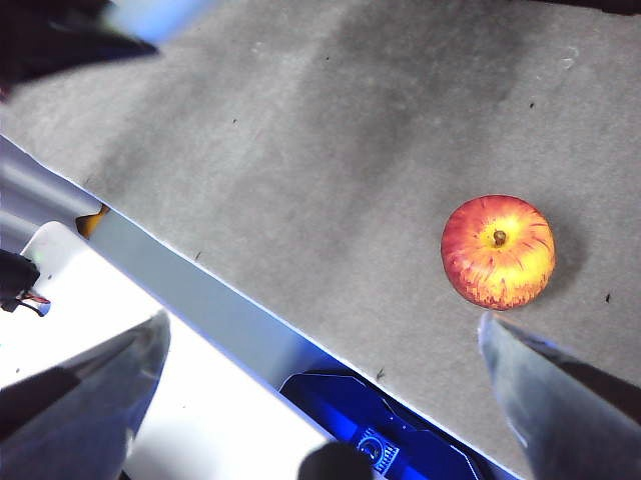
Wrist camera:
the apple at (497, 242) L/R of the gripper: right
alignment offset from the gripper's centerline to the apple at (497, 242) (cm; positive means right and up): [10.5, -3.2]
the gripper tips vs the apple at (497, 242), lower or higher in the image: lower
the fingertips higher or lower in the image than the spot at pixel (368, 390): higher
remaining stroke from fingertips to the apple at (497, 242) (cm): 14.6
